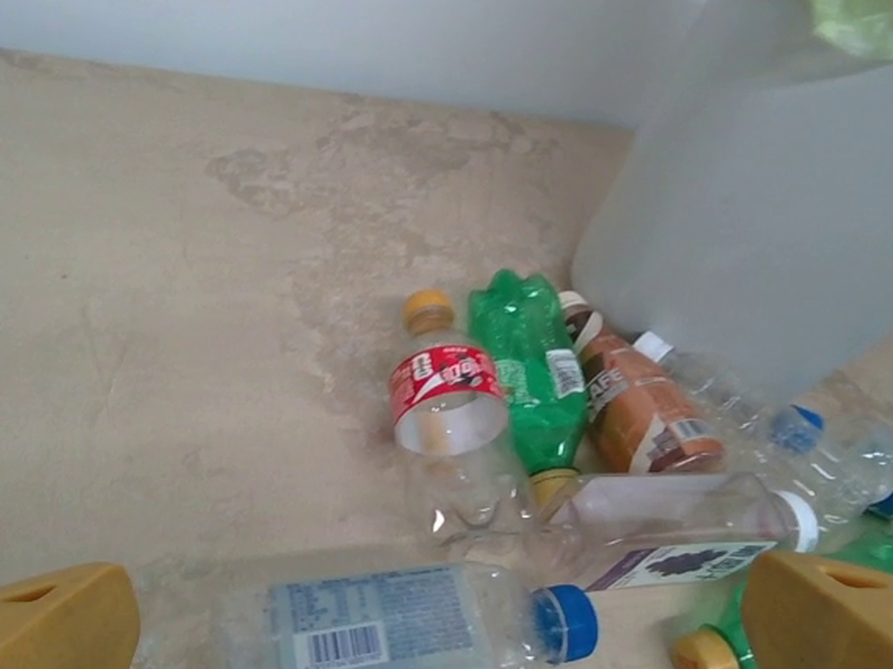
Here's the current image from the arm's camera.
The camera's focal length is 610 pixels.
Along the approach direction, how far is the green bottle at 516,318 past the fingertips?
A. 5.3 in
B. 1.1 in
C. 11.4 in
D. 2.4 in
C.
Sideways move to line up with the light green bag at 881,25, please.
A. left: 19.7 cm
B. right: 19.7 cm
B.
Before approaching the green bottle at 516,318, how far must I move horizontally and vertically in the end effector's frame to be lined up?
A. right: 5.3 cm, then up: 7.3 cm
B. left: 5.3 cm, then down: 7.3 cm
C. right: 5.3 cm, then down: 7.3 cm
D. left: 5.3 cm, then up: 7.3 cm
C.
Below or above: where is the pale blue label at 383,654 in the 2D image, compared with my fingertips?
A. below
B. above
A.
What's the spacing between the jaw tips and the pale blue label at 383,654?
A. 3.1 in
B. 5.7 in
B.
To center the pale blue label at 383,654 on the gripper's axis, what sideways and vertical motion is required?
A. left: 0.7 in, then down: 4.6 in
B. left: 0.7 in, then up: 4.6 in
A.
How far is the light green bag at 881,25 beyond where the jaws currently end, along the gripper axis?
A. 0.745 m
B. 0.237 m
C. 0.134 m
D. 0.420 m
B.
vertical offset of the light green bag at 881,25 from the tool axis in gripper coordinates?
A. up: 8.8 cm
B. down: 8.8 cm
A.
